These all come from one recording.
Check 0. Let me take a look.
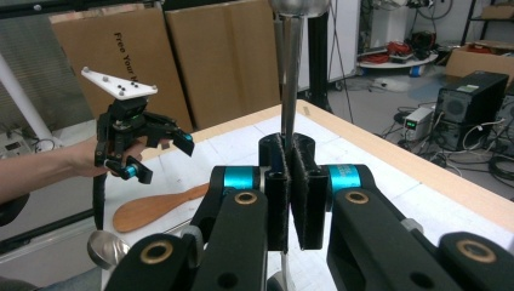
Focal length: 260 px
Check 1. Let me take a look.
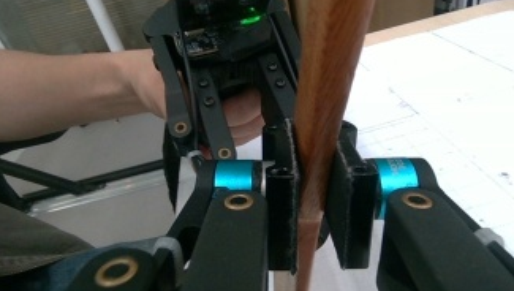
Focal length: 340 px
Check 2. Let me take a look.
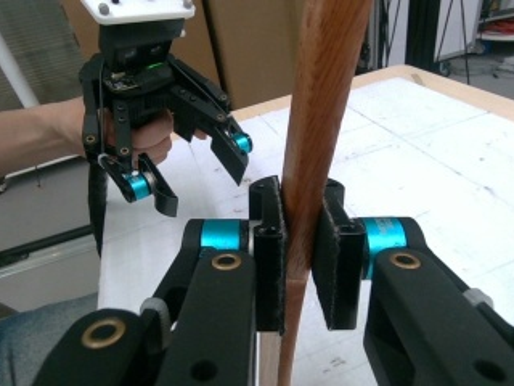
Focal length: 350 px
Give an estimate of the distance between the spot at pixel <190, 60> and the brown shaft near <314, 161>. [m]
1.99
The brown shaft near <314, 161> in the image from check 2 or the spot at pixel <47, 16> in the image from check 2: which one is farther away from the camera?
spot at pixel <47, 16> in the image from check 2
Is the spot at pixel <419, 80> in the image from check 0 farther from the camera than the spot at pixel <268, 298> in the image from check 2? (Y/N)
Y
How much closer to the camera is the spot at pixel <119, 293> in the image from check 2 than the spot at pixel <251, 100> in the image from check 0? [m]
1.96
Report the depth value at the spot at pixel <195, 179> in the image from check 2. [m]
0.45
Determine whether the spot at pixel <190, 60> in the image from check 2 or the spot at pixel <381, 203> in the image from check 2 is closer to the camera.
spot at pixel <381, 203> in the image from check 2
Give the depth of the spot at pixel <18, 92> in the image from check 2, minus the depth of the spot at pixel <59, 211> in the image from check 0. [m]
0.45
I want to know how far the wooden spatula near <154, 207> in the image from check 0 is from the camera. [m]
0.47
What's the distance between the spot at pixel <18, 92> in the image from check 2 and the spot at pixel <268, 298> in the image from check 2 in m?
2.48
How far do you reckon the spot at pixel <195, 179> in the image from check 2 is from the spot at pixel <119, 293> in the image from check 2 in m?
0.18
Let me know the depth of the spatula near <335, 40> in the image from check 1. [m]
0.07
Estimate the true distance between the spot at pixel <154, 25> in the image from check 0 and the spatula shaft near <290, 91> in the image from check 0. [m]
2.02
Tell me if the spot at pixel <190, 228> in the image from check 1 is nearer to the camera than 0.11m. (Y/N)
Y
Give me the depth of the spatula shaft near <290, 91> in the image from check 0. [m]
0.09
